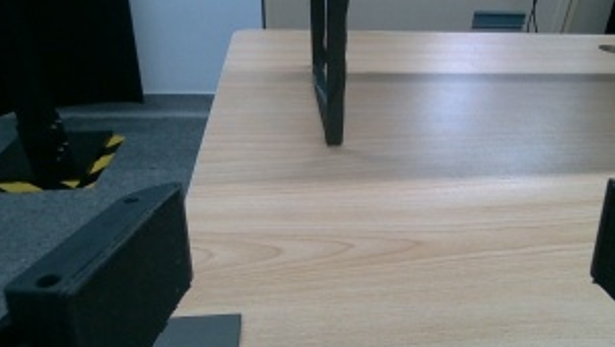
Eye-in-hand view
<question>Range to the point at <374, 243>? (Unit: mm)</question>
<answer>The camera is 252 millimeters from the point at <374, 243>.</answer>
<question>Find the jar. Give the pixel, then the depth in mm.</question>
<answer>There isn't a jar in this view.</answer>
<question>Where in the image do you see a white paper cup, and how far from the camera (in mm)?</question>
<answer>I'd need a view that shows the white paper cup, and this one doesn't.</answer>
<question>By how much does the camera's distance to the point at <401, 154> exceed its distance to the table at <442, 262>? (Unit: mm)</question>
<answer>By about 105 millimeters.</answer>
<question>How far do you reckon the point at <180, 335> is from the point at <362, 284>? (Unit: mm)</question>
<answer>About 89 millimeters, straight-line.</answer>
